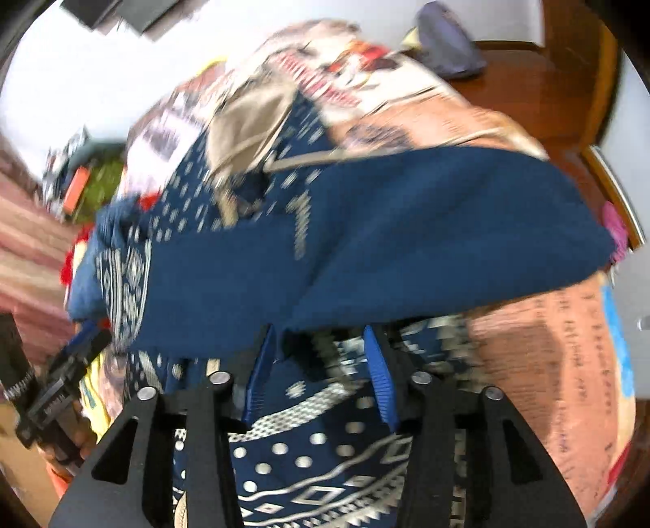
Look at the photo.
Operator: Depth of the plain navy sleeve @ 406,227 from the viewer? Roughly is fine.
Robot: About 6 in.
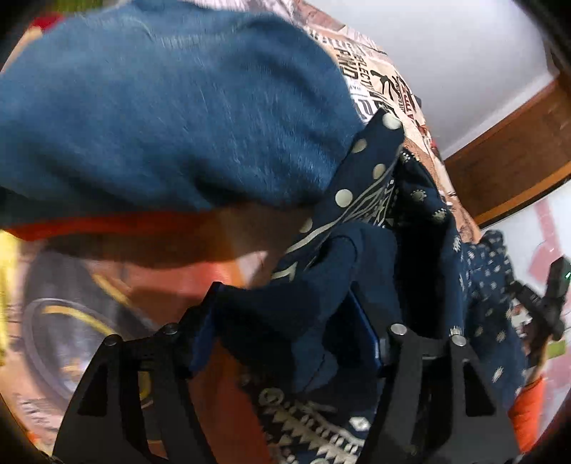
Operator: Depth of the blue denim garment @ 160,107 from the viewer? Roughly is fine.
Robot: About 2 in.
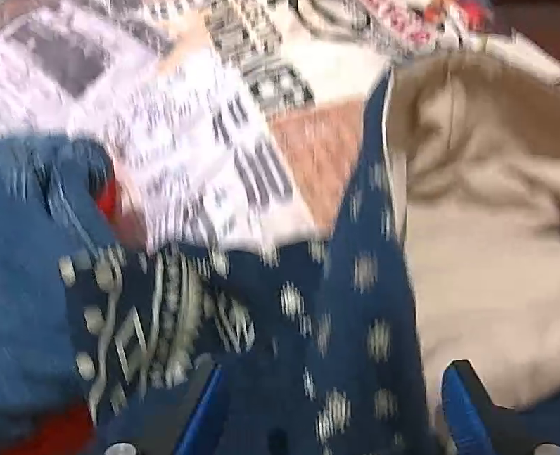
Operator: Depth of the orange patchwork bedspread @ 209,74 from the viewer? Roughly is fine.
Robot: About 15 in.
